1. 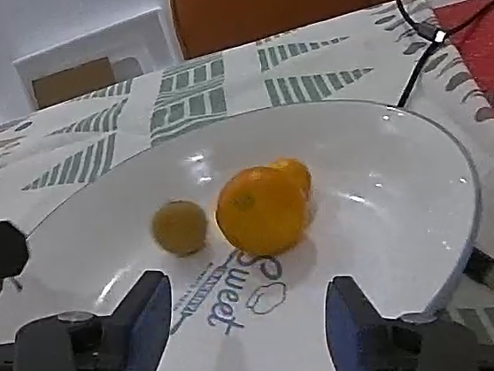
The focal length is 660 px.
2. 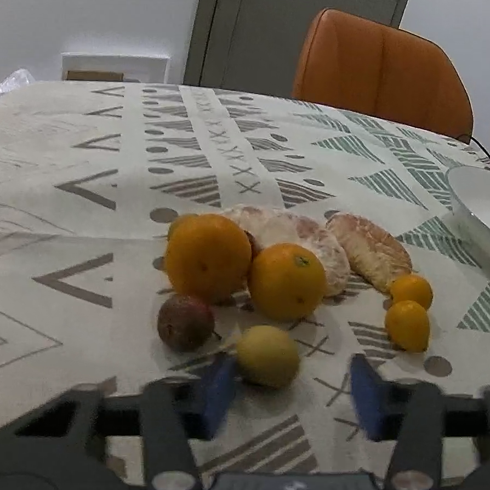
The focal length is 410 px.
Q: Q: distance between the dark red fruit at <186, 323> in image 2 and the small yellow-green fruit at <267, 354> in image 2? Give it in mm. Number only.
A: 37
